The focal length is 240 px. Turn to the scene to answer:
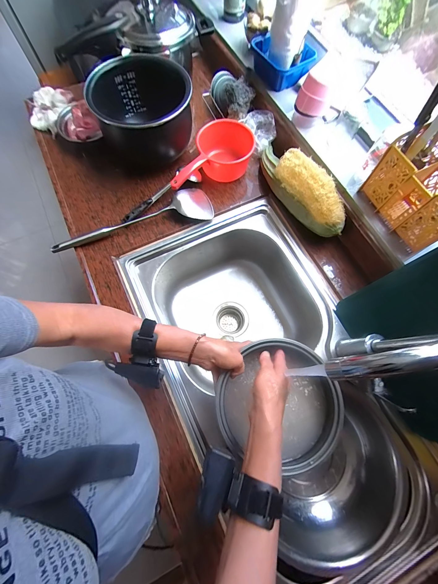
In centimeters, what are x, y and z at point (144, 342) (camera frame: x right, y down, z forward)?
(-10.8, 7.3, 35.4)

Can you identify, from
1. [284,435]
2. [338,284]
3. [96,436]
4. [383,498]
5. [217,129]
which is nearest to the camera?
[96,436]

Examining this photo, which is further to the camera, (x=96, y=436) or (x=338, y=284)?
(x=338, y=284)

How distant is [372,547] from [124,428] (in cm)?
49.1

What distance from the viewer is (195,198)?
2.001 ft

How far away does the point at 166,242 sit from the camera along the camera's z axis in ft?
1.97

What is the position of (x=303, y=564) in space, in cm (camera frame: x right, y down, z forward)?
(14.8, 47.3, 42.2)

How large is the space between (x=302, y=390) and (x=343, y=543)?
0.975 ft

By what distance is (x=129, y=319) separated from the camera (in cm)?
36.5

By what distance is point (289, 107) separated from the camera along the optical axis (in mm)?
655

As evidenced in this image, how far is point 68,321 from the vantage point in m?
0.33

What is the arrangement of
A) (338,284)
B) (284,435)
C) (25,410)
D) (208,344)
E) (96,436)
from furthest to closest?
(338,284), (284,435), (208,344), (96,436), (25,410)

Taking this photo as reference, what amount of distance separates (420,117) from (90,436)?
0.65 meters

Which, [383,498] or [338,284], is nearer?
[383,498]

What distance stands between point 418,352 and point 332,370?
0.254ft

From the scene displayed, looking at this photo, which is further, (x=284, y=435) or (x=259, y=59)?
(x=259, y=59)

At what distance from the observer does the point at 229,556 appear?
23.5cm

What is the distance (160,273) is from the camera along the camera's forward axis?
1.973ft

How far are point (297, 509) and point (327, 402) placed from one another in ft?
0.92

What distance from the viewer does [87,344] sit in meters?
0.34

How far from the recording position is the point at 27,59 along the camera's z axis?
4.320 feet

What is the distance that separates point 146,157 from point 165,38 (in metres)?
0.27

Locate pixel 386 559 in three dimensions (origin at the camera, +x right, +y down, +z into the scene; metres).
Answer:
(0.288, 0.460, 0.417)
